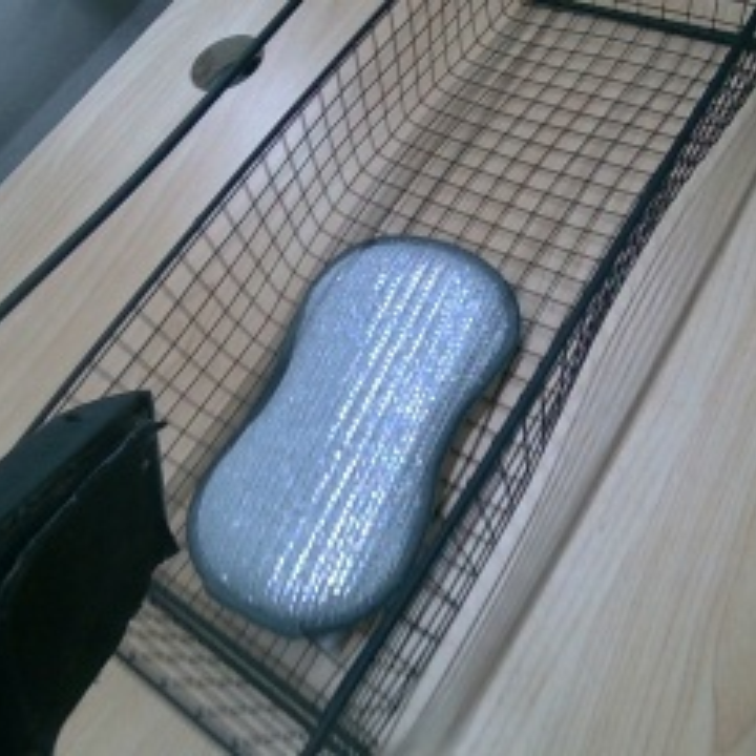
camera to the scouring sponge distance pls
A. 50 centimeters
B. 27 centimeters
Answer:
B
longest dimension the scouring sponge
A. 97 centimeters
B. 54 centimeters
C. 30 centimeters
D. 17 centimeters
Answer:
D
